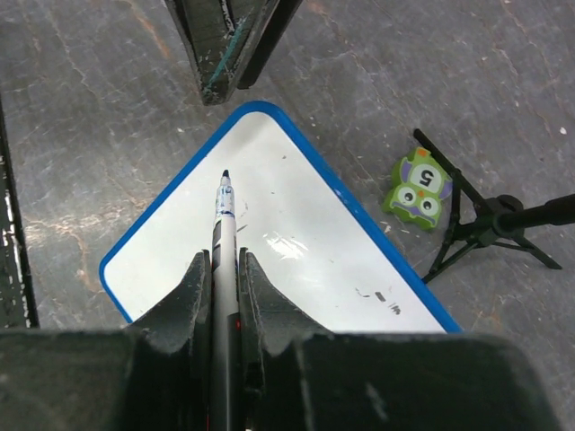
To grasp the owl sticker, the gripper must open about 52 millimetres.
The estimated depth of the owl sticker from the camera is 364 millimetres.
